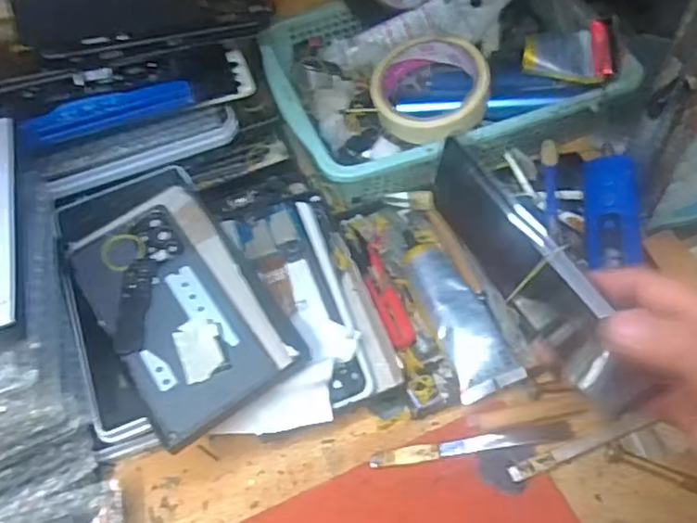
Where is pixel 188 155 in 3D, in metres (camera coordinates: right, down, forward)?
(-0.123, -0.082, 0.494)

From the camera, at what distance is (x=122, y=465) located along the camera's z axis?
41.6 cm

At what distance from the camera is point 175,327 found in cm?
40.2

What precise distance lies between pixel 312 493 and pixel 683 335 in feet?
0.774

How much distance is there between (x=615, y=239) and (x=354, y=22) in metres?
0.291

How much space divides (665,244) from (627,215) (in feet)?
0.278

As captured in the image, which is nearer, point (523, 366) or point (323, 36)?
point (523, 366)

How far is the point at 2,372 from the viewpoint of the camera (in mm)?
305

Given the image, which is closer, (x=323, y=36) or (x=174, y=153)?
(x=174, y=153)

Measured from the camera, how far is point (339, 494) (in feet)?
1.293

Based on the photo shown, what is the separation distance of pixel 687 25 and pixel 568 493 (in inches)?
11.31

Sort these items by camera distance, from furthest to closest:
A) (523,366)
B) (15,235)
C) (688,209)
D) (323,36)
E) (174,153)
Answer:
(688,209)
(323,36)
(174,153)
(523,366)
(15,235)

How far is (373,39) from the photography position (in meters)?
0.548

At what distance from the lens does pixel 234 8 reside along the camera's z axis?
447 millimetres

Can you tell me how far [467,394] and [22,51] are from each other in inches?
14.65

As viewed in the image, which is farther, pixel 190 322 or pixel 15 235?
pixel 190 322

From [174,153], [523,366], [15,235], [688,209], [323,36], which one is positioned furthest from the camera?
[688,209]

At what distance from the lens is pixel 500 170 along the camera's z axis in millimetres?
506

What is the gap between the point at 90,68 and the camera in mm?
433

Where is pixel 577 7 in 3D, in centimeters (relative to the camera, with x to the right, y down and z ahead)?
(19.1, -21.1, 53.3)

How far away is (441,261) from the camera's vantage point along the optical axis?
1.490ft

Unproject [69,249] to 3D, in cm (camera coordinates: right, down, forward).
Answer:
(-18.8, -0.8, 43.3)

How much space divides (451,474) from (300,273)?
0.543 feet
